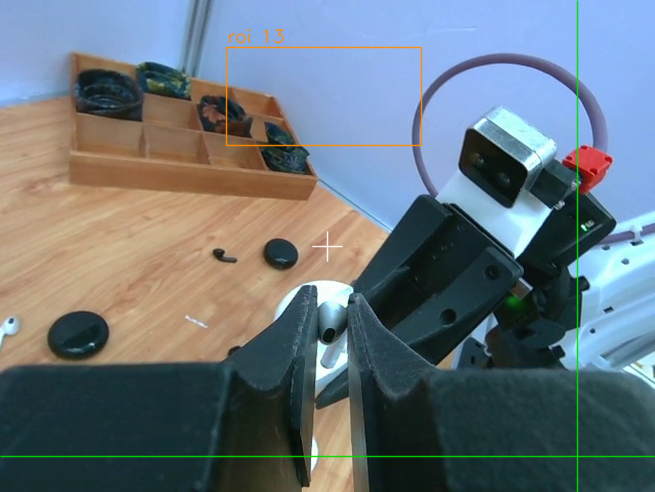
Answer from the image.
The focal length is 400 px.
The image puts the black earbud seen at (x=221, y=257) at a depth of 517 millimeters.
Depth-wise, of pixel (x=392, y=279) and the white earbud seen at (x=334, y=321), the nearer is the white earbud seen at (x=334, y=321).
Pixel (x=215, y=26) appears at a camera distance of 785 millimeters.
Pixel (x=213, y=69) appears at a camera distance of 834 millimeters.
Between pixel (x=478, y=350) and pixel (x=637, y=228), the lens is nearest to pixel (x=637, y=228).
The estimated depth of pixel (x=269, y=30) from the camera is 739 millimeters.
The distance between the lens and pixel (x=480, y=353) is 583 millimeters.
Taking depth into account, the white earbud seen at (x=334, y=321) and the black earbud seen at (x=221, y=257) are 397 millimeters apart.
